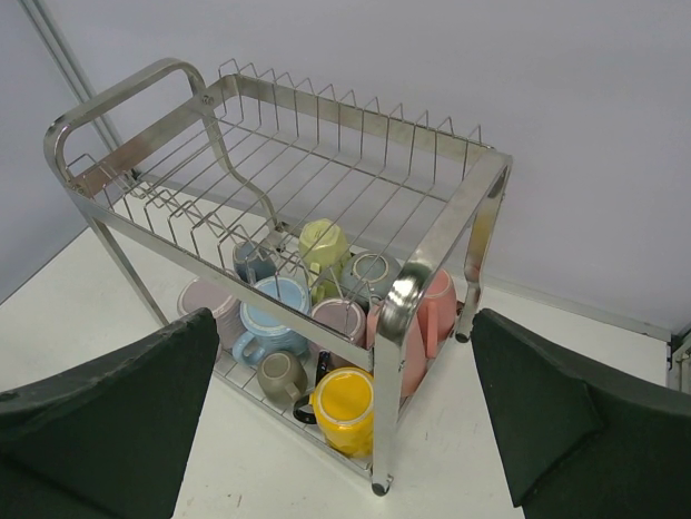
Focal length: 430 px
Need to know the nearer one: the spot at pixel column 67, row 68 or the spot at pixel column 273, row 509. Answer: The spot at pixel column 273, row 509.
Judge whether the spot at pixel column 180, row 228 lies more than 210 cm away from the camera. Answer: No.
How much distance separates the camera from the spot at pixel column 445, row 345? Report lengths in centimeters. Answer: 69.0 cm.
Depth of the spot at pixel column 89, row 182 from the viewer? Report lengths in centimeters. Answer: 44.3 cm.
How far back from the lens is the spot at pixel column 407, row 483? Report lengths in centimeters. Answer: 56.3 cm.
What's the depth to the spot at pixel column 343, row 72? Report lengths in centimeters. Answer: 61.0 cm.
